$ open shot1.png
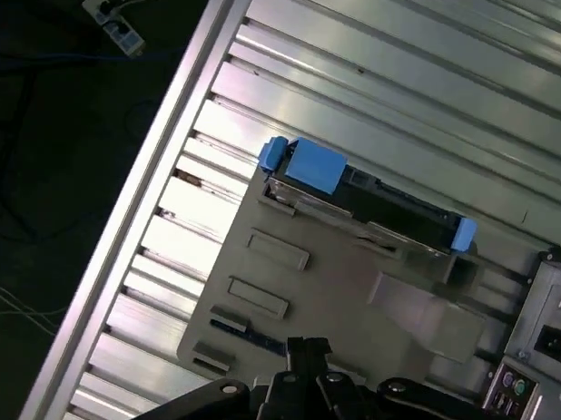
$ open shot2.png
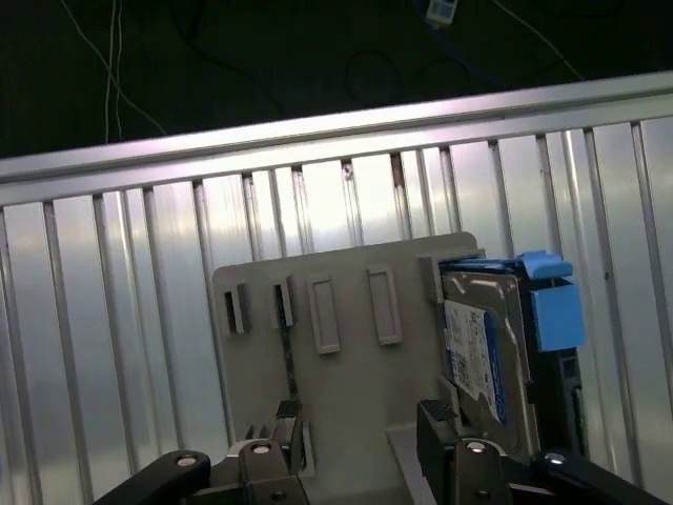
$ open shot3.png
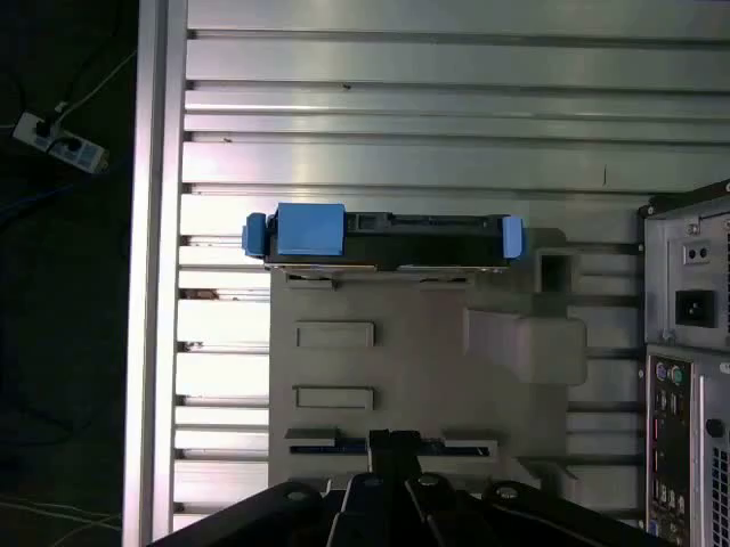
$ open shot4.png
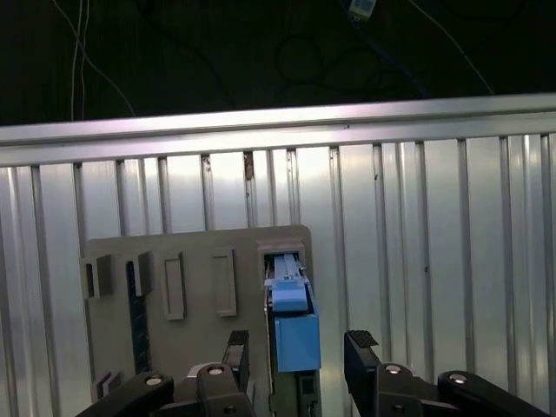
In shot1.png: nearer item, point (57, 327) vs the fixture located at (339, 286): the fixture located at (339, 286)
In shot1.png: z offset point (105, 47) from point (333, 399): 1.080 m
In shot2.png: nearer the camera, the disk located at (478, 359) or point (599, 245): the disk located at (478, 359)
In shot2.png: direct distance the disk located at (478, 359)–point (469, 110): 0.201 m
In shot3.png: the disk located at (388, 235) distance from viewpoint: 0.184 m
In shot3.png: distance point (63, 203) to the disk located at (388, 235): 1.269 m
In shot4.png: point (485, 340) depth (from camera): 0.324 m
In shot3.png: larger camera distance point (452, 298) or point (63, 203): point (63, 203)
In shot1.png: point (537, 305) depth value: 0.320 m
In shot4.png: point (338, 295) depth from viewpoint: 0.324 m
